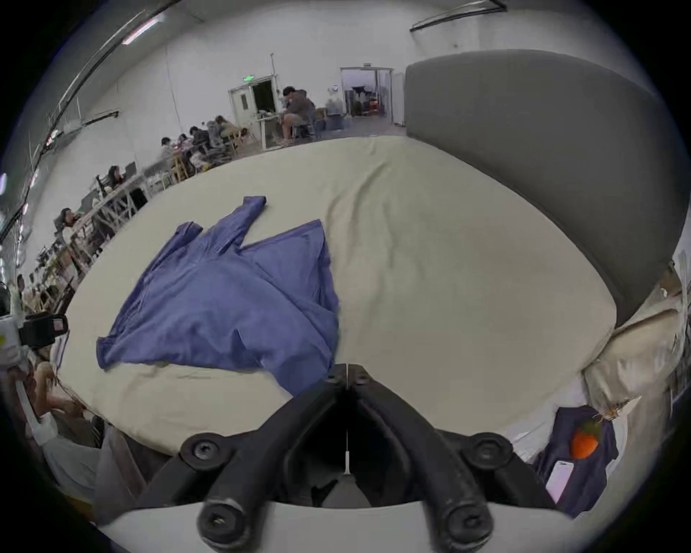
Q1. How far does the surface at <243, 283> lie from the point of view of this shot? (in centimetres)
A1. 28.9 cm

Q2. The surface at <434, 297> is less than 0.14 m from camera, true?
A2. no

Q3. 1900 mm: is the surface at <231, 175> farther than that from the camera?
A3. no

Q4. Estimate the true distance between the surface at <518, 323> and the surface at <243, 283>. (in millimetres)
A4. 407 mm

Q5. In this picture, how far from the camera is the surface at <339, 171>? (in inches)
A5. 24.7 in

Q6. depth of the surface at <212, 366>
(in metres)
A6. 0.218 m

